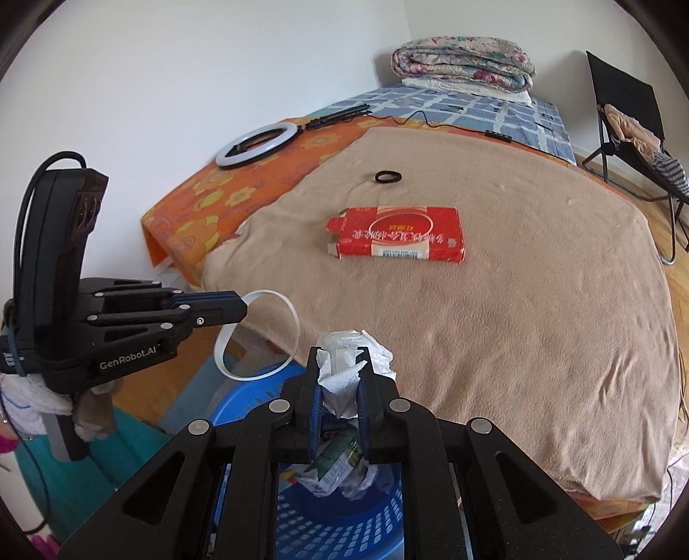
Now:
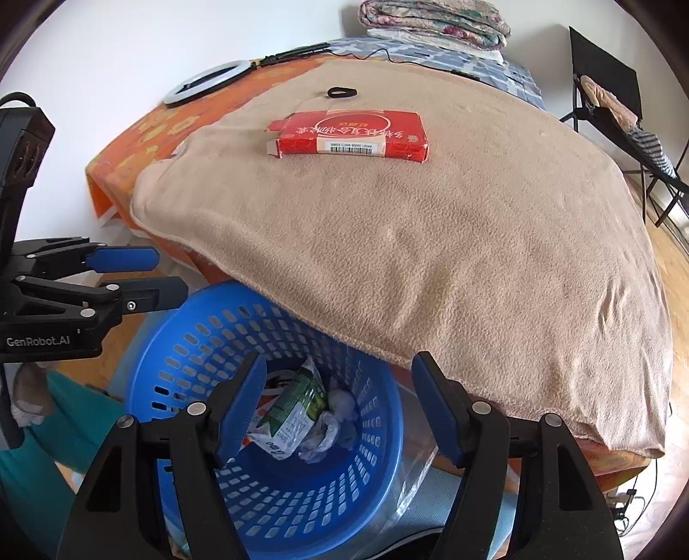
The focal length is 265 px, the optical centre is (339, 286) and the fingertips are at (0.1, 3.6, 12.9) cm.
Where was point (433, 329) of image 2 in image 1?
[456, 414]
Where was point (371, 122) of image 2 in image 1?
[416, 224]
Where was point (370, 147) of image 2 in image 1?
[416, 254]
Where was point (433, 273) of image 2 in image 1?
[461, 371]
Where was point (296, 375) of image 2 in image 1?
[343, 431]
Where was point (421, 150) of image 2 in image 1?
[459, 255]
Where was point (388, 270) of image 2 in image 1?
[426, 369]
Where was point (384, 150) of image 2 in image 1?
[428, 256]
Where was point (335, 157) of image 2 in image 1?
[386, 260]
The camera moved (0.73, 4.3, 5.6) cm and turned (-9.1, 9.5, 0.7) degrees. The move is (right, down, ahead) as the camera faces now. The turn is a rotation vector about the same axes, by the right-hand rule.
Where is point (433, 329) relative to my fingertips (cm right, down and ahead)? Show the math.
Match in image 1: (456, 414)
Lens distortion: too large to triangulate
Estimated depth ≈ 14.0 cm
Right of the camera ≈ 5.2 cm
Down from the camera ≈ 2.4 cm
Offset = (right, down, depth) - fingertips = (5.2, 2.4, 14.0) - (0.1, 3.6, 12.9) = (5.1, -1.2, 1.1) cm
Is that point where the fingertips would close? no
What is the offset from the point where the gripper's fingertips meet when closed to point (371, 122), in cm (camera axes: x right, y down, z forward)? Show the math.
Match in image 1: (416, 224)
Lens distortion: too large to triangulate
Estimated depth ≈ 21.4 cm
Right of the camera ≈ 3.0 cm
Down from the camera ≈ -15.4 cm
Offset = (right, down, depth) - fingertips = (3.0, -15.4, 21.4) - (0.1, 3.6, 12.9) = (2.9, -19.0, 8.5) cm
Is that point where the fingertips would close? no
